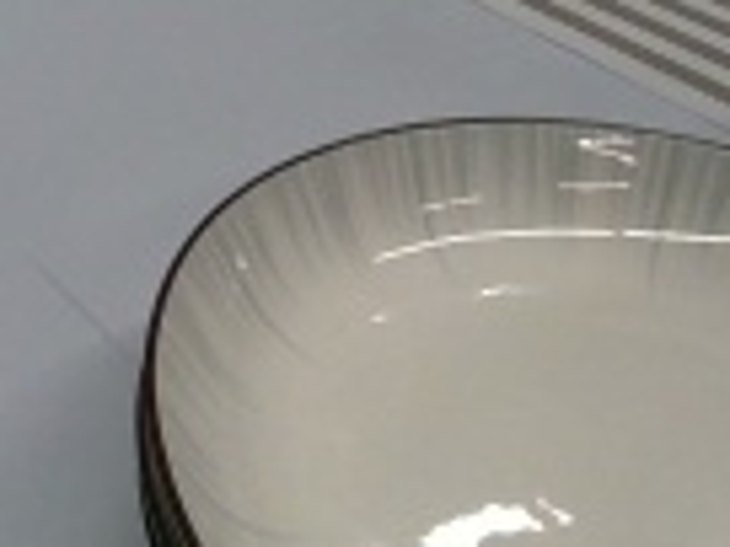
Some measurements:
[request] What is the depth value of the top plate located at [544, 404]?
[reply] Estimated at 10.0 inches.
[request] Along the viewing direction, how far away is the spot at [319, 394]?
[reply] Estimated at 9.2 inches.
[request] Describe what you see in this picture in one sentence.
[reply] A glossy off-white dish with grey streaks around its inner sides and a dark rim sits stacked on others on a grey-blue surface, with part of something striped at the top right.
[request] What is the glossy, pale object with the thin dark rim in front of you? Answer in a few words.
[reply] a shallow dish or plate
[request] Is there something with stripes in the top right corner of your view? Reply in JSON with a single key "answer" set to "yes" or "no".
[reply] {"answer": "yes"}
